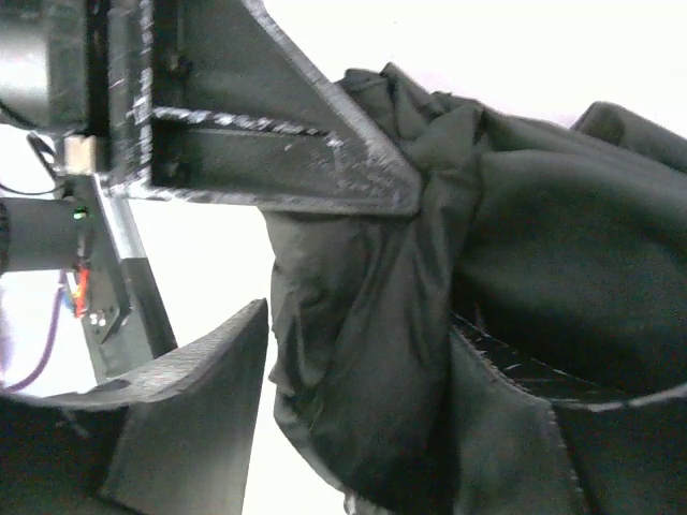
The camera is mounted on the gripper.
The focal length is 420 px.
Q: Is the distance from the camera to the spot at pixel (365, 322) smaller than the distance from the camera to the point at (175, 283)?
A: Yes.
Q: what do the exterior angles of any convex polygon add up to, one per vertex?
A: 360 degrees
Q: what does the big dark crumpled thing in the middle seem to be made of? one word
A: Fabric
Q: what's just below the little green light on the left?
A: something red-orange, like wiring
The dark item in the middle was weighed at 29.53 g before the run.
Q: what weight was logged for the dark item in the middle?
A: It was logged at 29.53 g.
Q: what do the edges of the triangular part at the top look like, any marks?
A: pale, speckled wear marks
